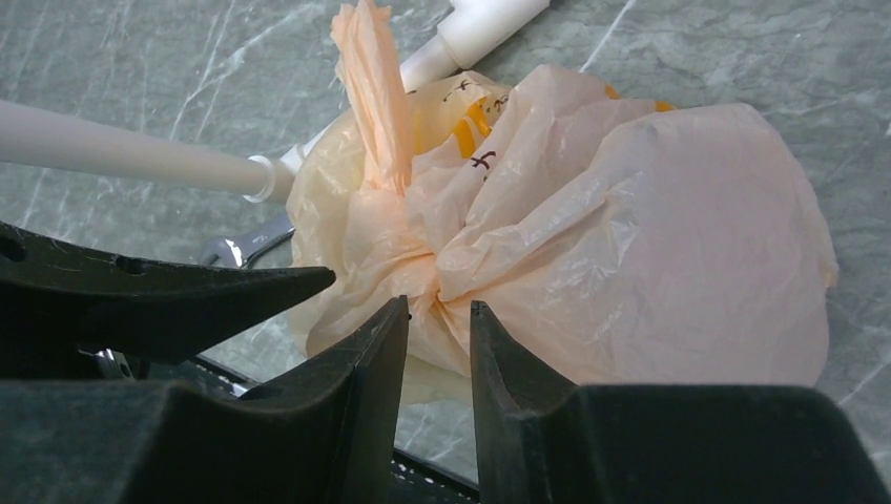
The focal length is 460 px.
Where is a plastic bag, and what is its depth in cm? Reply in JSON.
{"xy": [580, 209], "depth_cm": 14.8}
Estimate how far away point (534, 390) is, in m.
0.076
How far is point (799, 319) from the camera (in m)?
0.165
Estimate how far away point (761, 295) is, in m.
0.157
